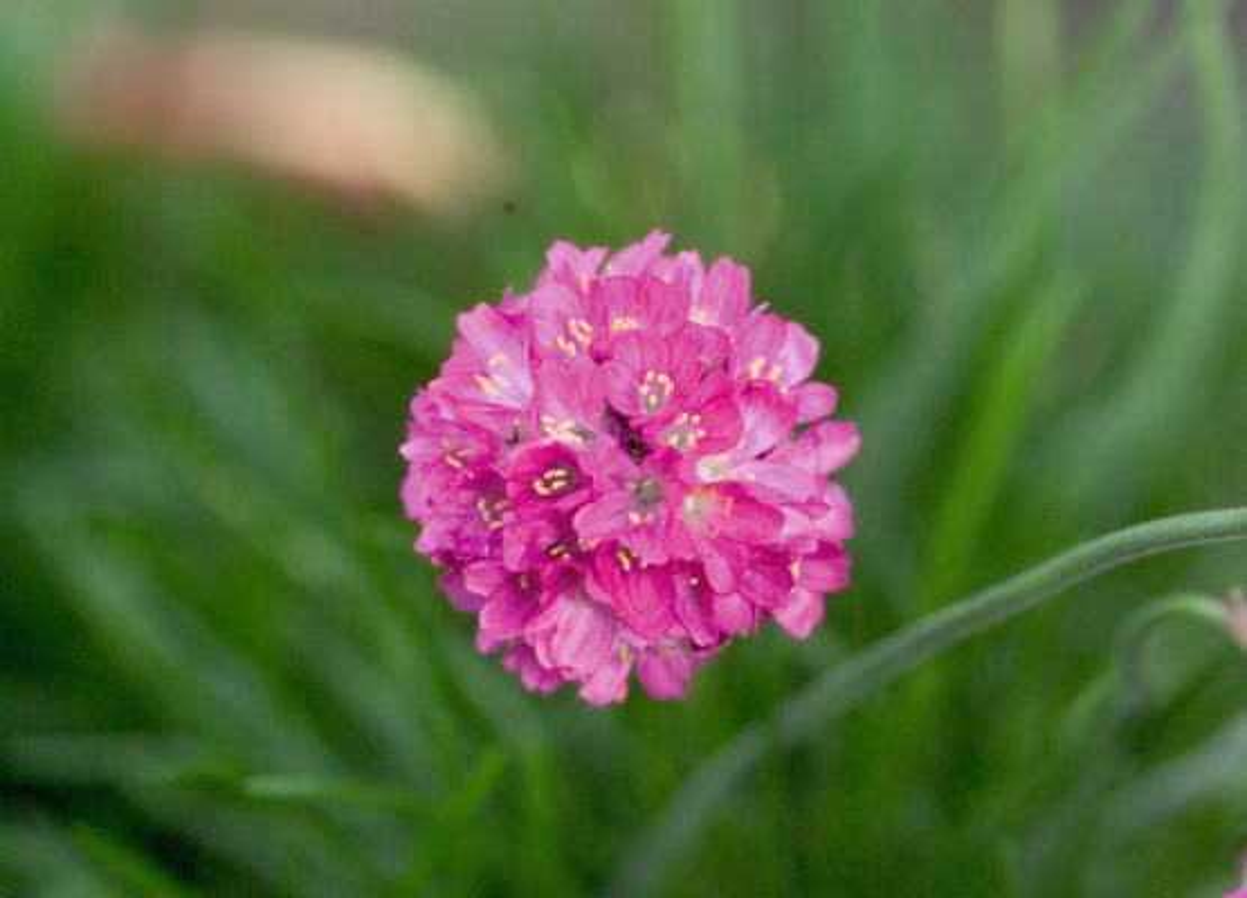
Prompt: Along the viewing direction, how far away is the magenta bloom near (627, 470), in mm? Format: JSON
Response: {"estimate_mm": 72}

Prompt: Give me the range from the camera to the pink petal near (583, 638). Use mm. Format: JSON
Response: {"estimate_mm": 74}

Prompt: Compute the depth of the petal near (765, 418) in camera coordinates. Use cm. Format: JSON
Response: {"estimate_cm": 7.4}

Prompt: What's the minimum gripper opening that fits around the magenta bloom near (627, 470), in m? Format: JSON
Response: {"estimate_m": 0.023}

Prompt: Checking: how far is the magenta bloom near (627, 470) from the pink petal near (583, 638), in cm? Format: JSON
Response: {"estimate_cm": 0.9}

